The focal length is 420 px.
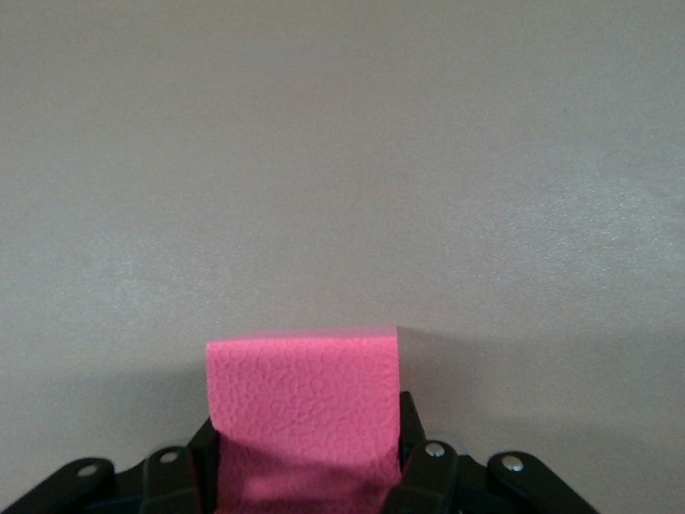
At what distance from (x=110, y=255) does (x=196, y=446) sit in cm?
12.9

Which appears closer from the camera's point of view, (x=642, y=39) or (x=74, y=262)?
(x=642, y=39)

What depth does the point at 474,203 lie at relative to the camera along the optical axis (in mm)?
181

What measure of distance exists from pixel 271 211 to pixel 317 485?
0.121m

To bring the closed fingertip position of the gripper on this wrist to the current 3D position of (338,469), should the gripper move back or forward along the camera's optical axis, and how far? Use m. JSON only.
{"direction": "back", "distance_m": 0.047}

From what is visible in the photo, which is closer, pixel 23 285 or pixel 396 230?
pixel 396 230

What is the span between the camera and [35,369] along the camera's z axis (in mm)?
206

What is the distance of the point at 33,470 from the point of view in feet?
0.653

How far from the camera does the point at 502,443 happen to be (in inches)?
6.53

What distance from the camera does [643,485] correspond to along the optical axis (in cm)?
15.6

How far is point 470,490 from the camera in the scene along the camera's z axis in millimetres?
103

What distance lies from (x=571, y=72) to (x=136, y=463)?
0.265m

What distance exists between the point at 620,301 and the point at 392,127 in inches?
4.77

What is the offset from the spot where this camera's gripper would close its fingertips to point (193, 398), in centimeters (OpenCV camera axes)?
(-5.9, 0.5, 2.6)

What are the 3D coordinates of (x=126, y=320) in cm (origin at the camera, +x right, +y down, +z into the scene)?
(-10.7, 3.0, 20.1)

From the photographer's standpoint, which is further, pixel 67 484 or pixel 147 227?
pixel 147 227

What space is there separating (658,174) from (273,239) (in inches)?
6.58

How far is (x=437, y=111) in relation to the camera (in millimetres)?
189

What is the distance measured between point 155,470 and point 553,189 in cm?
17.6

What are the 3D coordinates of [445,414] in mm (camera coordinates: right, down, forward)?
(42, 65, 171)

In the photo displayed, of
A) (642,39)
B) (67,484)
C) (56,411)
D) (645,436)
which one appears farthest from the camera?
(56,411)

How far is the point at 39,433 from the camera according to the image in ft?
0.660

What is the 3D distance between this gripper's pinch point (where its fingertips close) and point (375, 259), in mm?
67

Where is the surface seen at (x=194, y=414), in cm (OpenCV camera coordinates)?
(-6.9, 7.2, 18.9)

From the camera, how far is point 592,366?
164 mm

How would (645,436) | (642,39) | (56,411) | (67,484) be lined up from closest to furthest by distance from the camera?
1. (67,484)
2. (645,436)
3. (642,39)
4. (56,411)

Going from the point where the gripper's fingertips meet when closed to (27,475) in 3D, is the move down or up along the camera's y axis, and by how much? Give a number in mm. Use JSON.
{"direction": "down", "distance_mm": 46}
